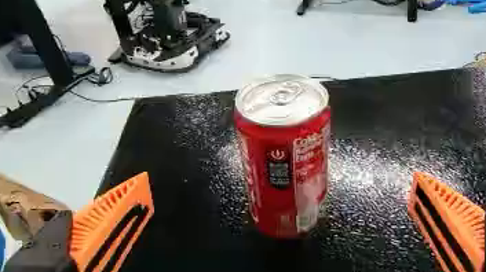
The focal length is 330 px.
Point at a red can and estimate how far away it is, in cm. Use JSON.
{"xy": [281, 111], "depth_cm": 18.4}
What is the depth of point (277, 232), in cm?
22.8
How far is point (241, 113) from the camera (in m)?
0.186
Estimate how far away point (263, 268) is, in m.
0.216
